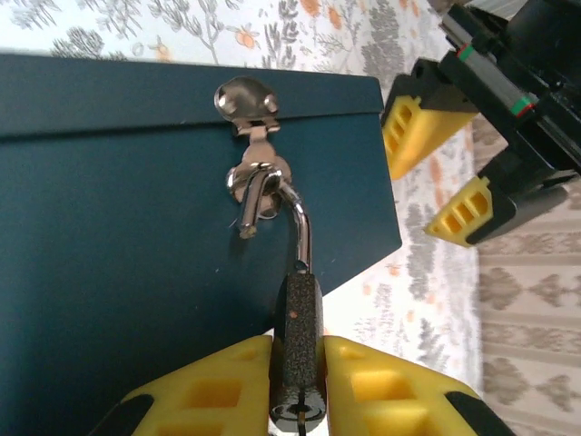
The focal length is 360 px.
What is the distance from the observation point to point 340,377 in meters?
0.069

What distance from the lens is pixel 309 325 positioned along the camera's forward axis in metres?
0.078

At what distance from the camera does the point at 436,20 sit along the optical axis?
566mm

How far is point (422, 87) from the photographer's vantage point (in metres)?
0.177

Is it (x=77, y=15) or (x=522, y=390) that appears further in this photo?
(x=522, y=390)

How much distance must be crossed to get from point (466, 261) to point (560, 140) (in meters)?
0.459

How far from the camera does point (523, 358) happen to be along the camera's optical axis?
532 mm

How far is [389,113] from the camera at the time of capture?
0.202 m

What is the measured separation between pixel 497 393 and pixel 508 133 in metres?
0.560

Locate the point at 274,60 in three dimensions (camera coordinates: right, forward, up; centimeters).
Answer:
(-1.5, 29.3, 13.1)

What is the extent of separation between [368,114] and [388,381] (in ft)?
0.378

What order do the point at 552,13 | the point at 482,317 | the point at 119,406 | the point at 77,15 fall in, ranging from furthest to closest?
the point at 482,317
the point at 77,15
the point at 552,13
the point at 119,406

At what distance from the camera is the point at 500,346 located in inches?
21.88

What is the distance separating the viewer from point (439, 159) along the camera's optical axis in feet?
1.697

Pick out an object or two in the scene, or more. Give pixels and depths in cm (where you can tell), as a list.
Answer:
- metal hasp [247, 102]
- dark blue box [119, 236]
- padlock [299, 313]: 8.0 cm

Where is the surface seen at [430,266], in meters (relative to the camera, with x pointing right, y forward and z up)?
(0.179, 0.459, -0.063)

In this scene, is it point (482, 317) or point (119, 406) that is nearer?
point (119, 406)

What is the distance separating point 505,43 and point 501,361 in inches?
21.91
